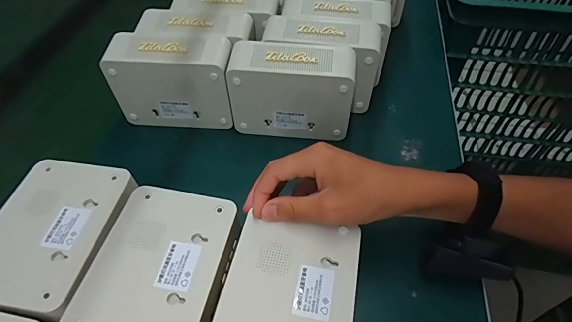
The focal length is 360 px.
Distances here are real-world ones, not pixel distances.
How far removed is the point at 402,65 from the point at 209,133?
298 millimetres

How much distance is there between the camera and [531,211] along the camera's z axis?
1.034 feet

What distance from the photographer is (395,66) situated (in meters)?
0.532

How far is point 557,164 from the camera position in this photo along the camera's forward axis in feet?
2.511

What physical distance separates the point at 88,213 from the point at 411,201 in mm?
286

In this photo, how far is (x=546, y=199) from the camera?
313 millimetres

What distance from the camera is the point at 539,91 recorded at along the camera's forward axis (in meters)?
0.634

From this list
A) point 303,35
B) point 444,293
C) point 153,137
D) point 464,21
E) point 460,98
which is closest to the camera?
point 444,293

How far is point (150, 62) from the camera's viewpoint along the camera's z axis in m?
0.391

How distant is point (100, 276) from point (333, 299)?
0.616 ft

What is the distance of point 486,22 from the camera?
55.8cm

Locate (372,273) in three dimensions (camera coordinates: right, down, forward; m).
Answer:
(0.083, 0.108, 0.348)

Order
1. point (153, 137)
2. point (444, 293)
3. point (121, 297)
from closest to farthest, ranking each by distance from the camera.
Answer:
point (121, 297) < point (444, 293) < point (153, 137)

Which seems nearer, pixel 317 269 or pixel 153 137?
pixel 317 269

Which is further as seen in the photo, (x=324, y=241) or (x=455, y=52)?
(x=455, y=52)

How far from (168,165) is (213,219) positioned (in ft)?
0.481

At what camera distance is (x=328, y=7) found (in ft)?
1.483

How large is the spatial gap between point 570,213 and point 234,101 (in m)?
0.345

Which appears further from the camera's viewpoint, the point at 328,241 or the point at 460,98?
the point at 460,98

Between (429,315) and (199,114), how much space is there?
13.11 inches

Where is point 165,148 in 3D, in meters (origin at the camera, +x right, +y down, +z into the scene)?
(-0.150, -0.015, 0.454)

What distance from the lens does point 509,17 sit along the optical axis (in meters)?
0.543

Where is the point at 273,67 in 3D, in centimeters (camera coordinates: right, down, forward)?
(-1.3, -9.9, 38.2)
